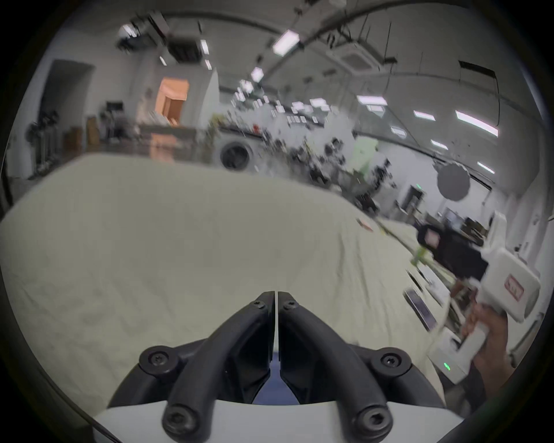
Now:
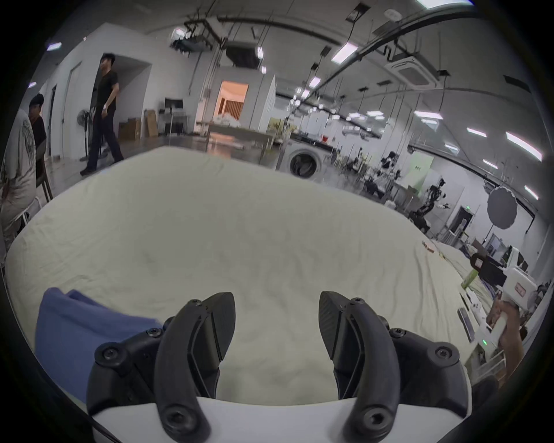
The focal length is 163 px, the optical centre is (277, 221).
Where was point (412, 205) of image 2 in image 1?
[359, 188]
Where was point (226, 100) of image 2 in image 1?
[170, 99]
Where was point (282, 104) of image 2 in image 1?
[226, 99]
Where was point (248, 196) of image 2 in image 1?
[138, 192]
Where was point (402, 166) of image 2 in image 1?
[346, 152]
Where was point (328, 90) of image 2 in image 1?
[271, 82]
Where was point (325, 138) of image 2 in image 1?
[257, 126]
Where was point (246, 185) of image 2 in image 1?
[143, 181]
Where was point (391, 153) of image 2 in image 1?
[333, 139]
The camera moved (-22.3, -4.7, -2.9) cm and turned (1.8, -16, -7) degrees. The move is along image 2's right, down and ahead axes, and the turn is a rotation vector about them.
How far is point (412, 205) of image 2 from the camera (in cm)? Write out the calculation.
Match in image 1: (359, 188)
Lens distortion: too large to triangulate
Depth ≈ 424.4 cm
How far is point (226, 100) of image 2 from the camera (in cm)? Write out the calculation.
Match in image 1: (170, 99)
Lens distortion: too large to triangulate
Depth ≈ 539.5 cm
